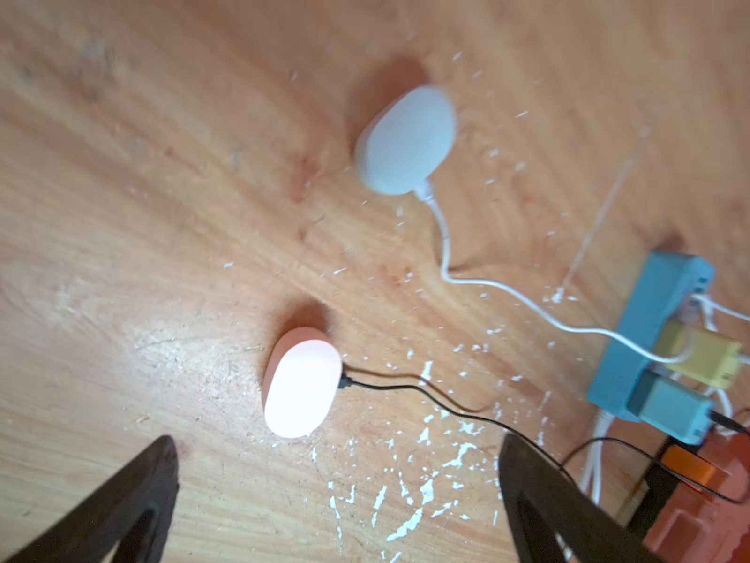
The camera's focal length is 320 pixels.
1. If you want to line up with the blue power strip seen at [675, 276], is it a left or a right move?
Right
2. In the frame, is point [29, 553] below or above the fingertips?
Below
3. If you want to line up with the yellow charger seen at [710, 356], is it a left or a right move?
Right
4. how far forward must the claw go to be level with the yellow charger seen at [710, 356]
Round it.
Approx. 0.14 m
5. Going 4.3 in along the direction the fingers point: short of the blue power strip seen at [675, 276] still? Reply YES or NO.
YES
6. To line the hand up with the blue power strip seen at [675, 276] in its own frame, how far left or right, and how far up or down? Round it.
0.32 m right, then 0.05 m down
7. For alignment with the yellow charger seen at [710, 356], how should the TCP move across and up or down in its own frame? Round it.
0.31 m right, then 0.09 m down
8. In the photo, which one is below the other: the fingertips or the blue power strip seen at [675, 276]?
The fingertips
